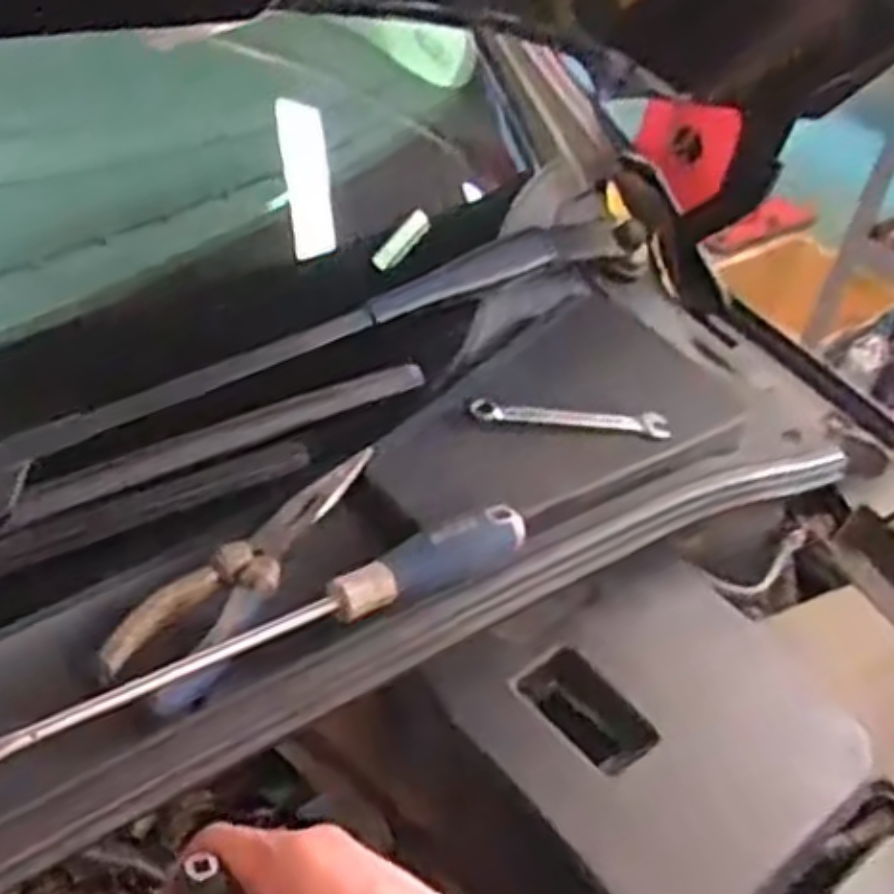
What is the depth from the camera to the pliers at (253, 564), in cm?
59.9
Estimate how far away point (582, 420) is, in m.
0.721
